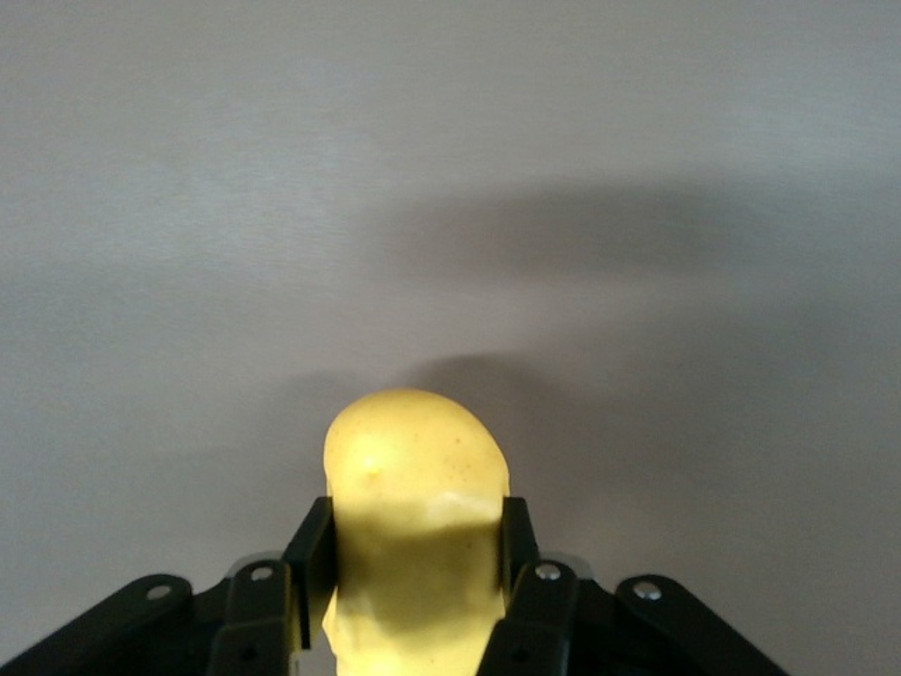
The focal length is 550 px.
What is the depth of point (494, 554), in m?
0.144
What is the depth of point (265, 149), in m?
0.186
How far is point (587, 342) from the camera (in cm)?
19.7
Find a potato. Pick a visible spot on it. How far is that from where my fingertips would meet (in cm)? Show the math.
Where the fingertips would meet: pixel (420, 550), depth ≈ 16.4 cm
Potato: pixel (411, 480), depth ≈ 13.9 cm
Forward = object depth − fingertip depth = 13.9 − 16.4 = -2.5 cm
Right of the fingertips ≈ -0.1 cm
Down from the fingertips ≈ -2.7 cm
Distance = √(forward² + right² + down²) = √((-2.5)² + (-0.1)² + (-2.7)²) = 3.7 cm
